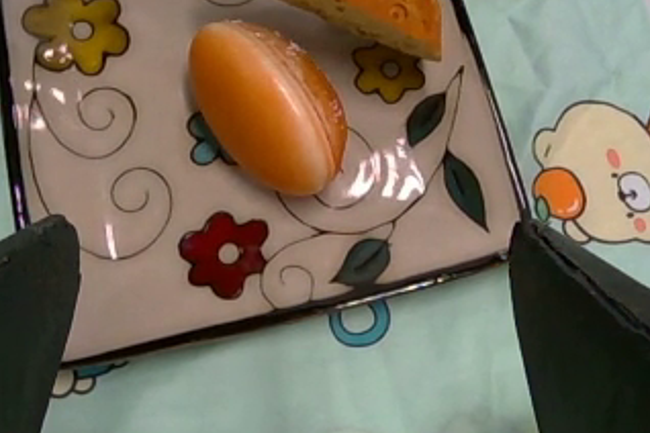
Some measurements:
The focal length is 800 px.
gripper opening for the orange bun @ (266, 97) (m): 0.05
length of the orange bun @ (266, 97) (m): 0.08
